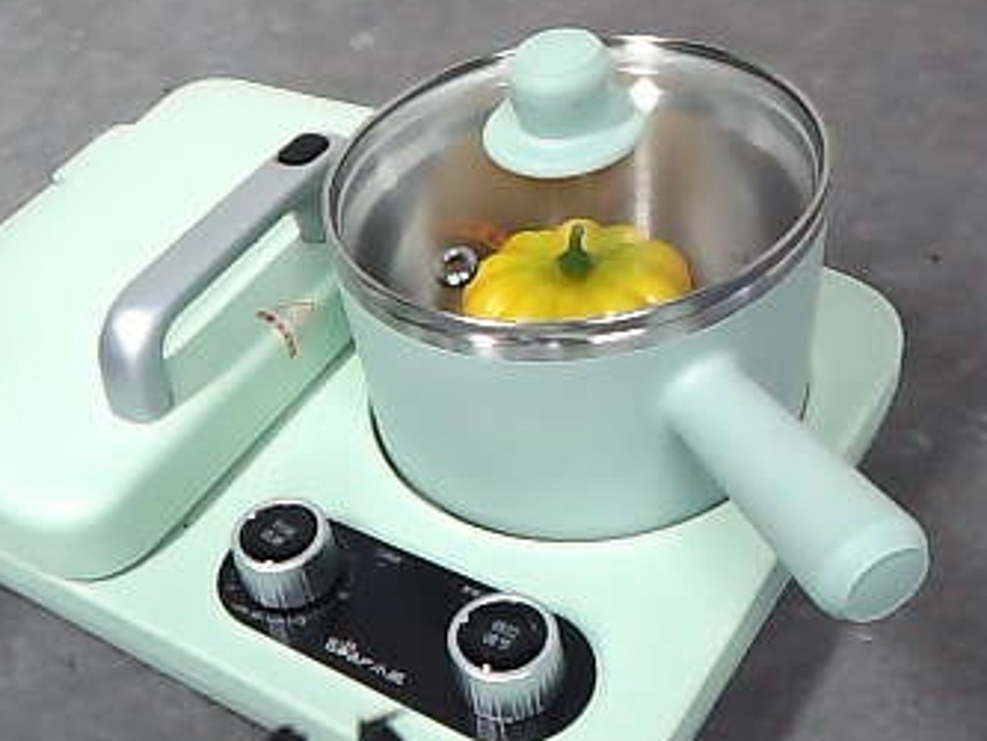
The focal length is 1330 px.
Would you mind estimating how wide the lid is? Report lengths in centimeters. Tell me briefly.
About 9.5 cm across.
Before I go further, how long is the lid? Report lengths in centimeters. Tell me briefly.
It's about 15.1 cm long.
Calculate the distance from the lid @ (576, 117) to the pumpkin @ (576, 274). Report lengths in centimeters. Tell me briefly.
approx 6.5 cm
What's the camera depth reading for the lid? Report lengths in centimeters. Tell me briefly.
It's about 39.1 cm away.
